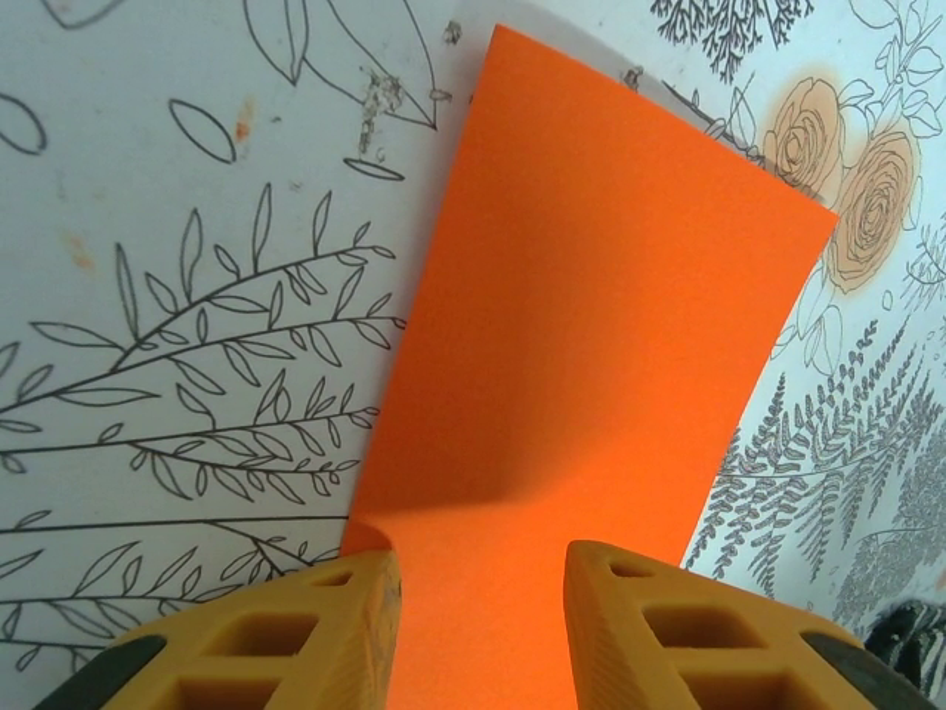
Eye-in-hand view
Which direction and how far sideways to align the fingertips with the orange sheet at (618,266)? Right by 2 cm
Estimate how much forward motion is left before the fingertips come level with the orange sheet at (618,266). 2 cm
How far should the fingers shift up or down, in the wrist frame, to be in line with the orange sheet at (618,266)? Up by 4 cm
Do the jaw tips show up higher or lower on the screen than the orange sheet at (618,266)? Lower
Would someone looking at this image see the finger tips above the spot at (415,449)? No
